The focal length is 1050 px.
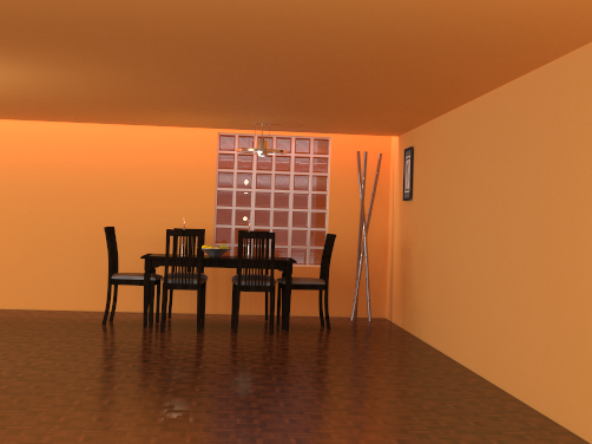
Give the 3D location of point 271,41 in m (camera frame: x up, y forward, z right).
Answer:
(0.83, 4.82, -0.11)

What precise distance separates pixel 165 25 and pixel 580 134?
6.20 feet

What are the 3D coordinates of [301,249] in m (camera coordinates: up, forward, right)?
(-0.26, 10.04, 0.05)

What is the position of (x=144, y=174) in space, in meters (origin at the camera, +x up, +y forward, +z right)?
(0.45, 9.93, -1.42)

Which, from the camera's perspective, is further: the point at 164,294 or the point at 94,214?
the point at 94,214

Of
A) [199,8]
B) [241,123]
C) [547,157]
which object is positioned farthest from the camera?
[241,123]

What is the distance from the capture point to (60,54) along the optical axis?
5478mm

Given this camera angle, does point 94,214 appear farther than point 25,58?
Yes

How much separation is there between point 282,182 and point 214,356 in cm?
339

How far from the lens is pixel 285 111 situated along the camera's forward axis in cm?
784

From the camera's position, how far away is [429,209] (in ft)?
26.4

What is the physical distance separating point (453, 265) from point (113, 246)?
10.4 feet

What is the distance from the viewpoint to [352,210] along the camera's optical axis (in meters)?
10.1

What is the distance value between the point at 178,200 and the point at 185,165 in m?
0.33

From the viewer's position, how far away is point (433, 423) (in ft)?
15.6

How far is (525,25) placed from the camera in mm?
4176

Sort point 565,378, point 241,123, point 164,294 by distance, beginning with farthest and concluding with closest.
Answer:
point 241,123 > point 164,294 > point 565,378

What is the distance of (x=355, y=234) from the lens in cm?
1006

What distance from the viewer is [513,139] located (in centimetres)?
571

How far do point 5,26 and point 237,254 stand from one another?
495 centimetres

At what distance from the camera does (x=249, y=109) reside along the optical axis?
7.77 metres

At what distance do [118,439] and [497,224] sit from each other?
2706mm

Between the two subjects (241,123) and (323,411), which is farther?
(241,123)
